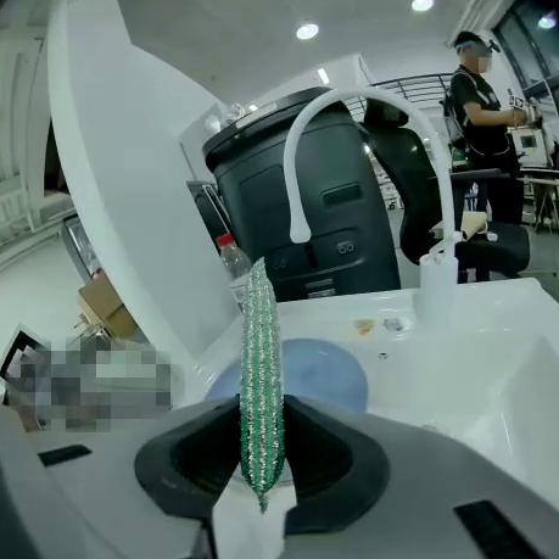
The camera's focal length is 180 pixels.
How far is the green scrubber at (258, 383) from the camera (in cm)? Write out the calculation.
Real span ≈ 2.1 cm
Edges: (241, 384), (281, 383)
Apparent span = √((281 − 241)² + (384 − 383)²) = 40 px
Depth = focal length × real span ÷ apparent span = 180 × 2.1 ÷ 40 = 9.4 cm
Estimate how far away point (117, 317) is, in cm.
102.4
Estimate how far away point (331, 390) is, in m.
0.246
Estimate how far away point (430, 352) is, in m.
0.210
